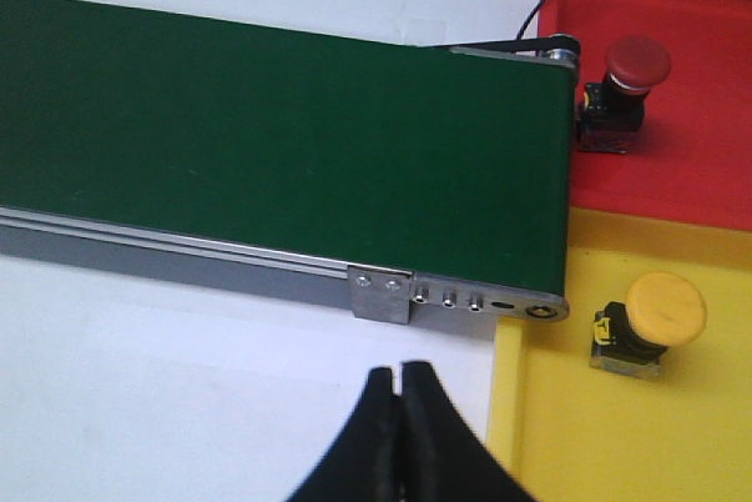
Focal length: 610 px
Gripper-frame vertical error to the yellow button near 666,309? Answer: It's 6.2 cm down.
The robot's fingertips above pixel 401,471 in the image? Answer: Yes.
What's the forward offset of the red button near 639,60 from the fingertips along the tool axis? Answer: Estimated 28.1 cm.
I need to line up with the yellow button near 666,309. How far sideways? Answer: Around 12.6 cm to the right.
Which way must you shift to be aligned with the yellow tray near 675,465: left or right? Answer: Looks like right.
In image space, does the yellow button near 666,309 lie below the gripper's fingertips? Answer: No.
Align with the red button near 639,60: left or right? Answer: Right, I think.
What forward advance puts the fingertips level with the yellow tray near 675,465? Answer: Looks like 17.4 cm.
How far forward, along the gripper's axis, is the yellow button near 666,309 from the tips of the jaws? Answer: The yellow button near 666,309 is 16.9 cm ahead.
